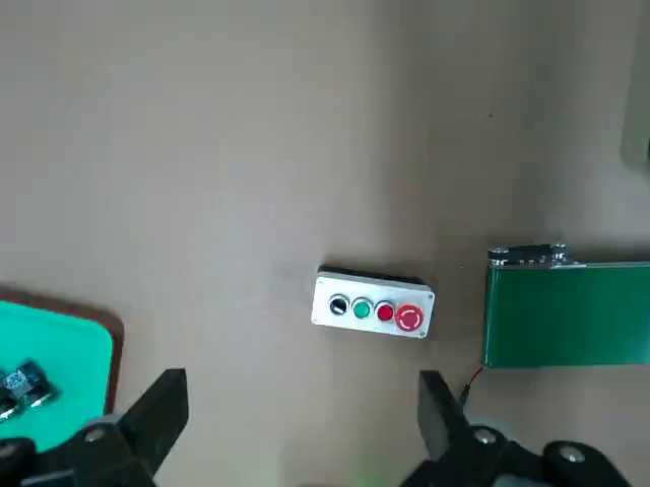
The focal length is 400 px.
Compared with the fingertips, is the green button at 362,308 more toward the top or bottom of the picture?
Top.

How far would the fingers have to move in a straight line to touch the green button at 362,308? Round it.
40 centimeters.

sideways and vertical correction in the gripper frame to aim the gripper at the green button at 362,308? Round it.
5 centimeters to the right, 8 centimeters down.

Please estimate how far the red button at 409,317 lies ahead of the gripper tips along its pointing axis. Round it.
38 centimeters.

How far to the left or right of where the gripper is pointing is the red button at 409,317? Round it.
12 centimeters to the right.

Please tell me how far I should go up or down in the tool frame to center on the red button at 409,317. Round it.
9 centimeters down.

